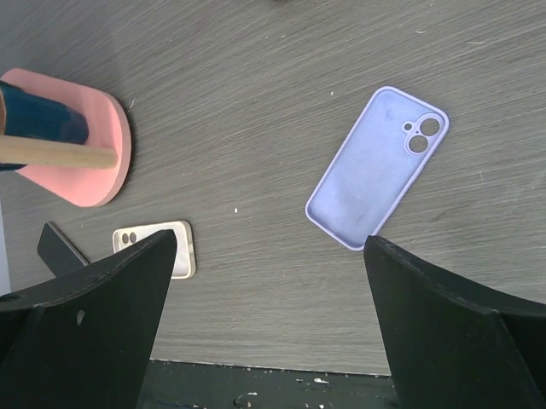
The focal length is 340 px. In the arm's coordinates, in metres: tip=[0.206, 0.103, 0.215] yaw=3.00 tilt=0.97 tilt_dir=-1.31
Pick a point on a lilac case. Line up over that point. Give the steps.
Lilac case: pixel (375, 166)
Going straight down, the gripper lands at: (373, 221)
Offset right in the image ≈ 0.001 m
Offset up in the image ≈ 0.054 m
Image right, in the arm's axes = (cos(yaw), sin(yaw)) = (cos(3.00), sin(3.00)) = (-0.990, 0.141)
Image up, in the arm's axes = (-sin(yaw), cos(yaw)) = (-0.141, -0.990)
Move = offset right * image right + offset up * image up = 0.001 * (-0.990, 0.141) + 0.054 * (-0.141, -0.990) = (-0.009, -0.053) m
New position = tip + move = (0.206, 0.103) + (-0.009, -0.053) = (0.197, 0.050) m
Distance to move = sqrt((-0.009)^2 + (-0.053)^2) = 0.054 m
Lined up to begin with (within 0.02 m)? 0.054 >= 0.02, so no
